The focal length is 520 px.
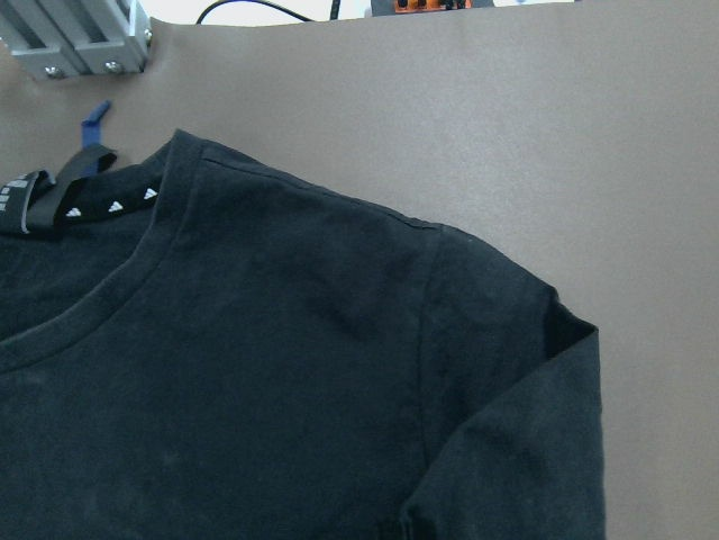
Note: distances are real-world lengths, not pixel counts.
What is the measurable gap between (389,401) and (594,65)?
8.52 inches

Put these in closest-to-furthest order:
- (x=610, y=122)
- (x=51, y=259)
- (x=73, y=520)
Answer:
(x=73, y=520) → (x=51, y=259) → (x=610, y=122)

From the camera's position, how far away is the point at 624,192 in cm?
26.7

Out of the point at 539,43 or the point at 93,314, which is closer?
the point at 93,314

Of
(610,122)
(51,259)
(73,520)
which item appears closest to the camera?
(73,520)

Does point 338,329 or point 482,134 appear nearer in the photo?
point 338,329

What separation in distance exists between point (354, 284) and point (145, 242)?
0.106 metres

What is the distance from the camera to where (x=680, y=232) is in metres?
0.260

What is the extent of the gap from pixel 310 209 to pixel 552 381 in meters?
0.136

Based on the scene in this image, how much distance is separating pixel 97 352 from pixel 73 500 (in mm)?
64

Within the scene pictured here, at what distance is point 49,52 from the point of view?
0.267m

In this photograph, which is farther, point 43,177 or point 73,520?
point 43,177

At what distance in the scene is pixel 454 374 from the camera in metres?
0.235

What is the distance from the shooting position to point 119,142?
11.05 inches

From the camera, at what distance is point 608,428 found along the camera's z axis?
23.3 cm

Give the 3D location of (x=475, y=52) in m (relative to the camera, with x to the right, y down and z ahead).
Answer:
(0.065, -0.122, 0.294)

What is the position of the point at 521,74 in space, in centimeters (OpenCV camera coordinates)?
(9.0, -10.8, 28.9)

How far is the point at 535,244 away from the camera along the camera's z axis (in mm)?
259

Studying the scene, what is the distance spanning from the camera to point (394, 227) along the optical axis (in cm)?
25.0

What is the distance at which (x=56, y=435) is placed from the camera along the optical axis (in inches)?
9.25

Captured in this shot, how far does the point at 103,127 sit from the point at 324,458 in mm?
210

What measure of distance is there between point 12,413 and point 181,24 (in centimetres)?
22.4

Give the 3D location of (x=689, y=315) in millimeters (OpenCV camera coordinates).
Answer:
(156, 23, 247)
